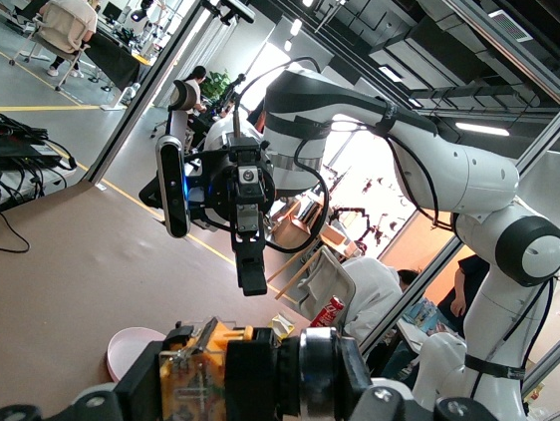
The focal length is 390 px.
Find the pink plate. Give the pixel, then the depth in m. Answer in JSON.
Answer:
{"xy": [130, 349], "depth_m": 0.787}

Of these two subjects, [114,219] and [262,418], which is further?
[114,219]

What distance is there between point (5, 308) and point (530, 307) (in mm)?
922

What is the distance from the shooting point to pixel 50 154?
1.230 metres

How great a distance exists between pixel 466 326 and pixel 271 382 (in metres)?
0.721

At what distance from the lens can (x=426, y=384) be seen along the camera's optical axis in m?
0.815

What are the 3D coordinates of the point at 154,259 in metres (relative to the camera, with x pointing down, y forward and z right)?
(0.152, 1.182, -0.384)

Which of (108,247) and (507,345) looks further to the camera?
(108,247)

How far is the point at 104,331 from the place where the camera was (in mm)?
797

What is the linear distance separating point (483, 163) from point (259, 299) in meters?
0.999

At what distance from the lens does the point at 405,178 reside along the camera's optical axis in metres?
0.599

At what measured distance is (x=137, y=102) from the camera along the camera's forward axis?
4.218 feet

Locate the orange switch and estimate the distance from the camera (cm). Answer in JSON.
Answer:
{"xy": [195, 390], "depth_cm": 13.4}

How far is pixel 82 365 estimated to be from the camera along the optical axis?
0.694 metres

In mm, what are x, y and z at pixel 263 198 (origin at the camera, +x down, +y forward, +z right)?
(-15, 460, -20)

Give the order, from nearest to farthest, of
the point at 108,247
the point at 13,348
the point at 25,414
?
the point at 25,414, the point at 13,348, the point at 108,247

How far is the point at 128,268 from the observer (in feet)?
3.444

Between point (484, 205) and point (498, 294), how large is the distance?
177 millimetres

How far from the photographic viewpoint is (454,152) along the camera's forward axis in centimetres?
57.8
